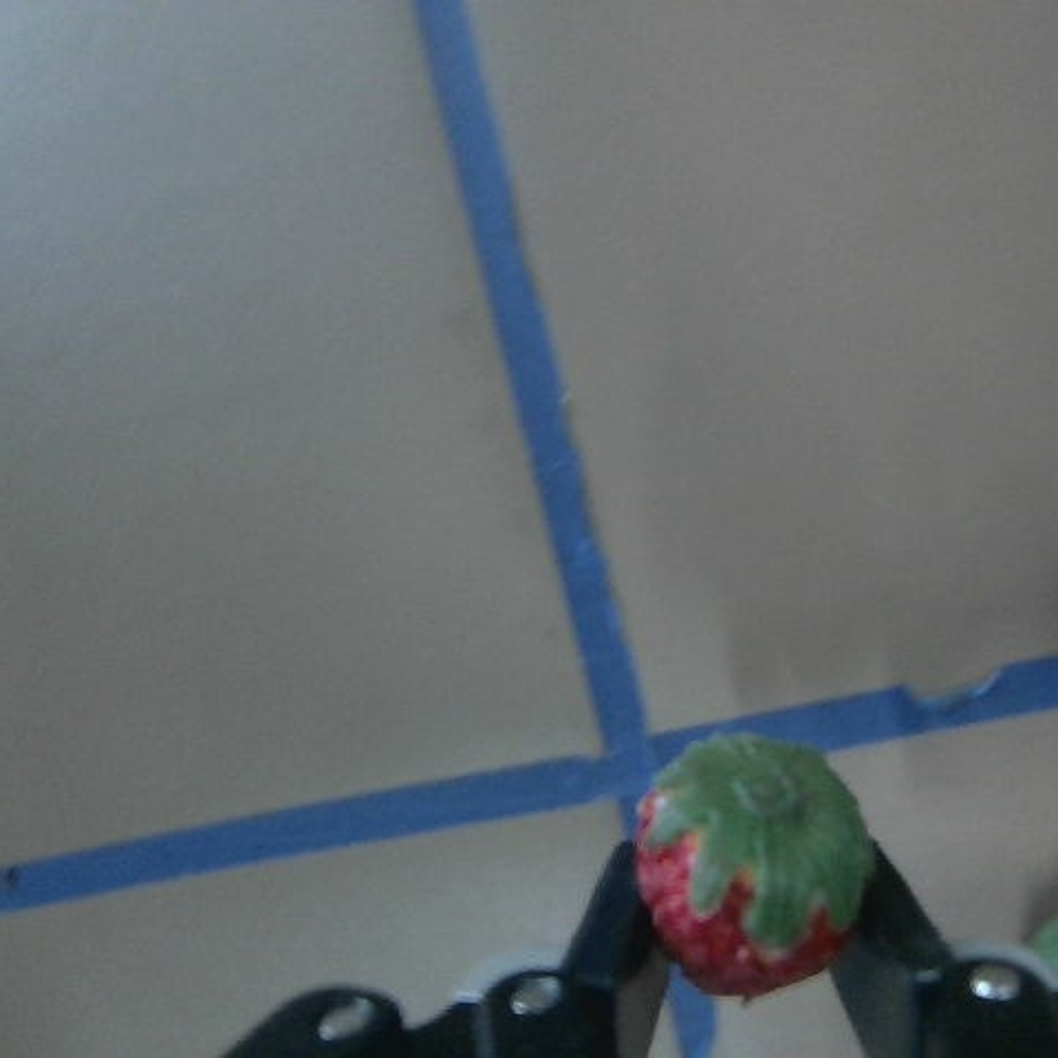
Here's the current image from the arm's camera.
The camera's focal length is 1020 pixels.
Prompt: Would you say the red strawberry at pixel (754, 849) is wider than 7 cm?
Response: No.

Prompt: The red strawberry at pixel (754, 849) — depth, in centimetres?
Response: Roughly 12.5 cm.

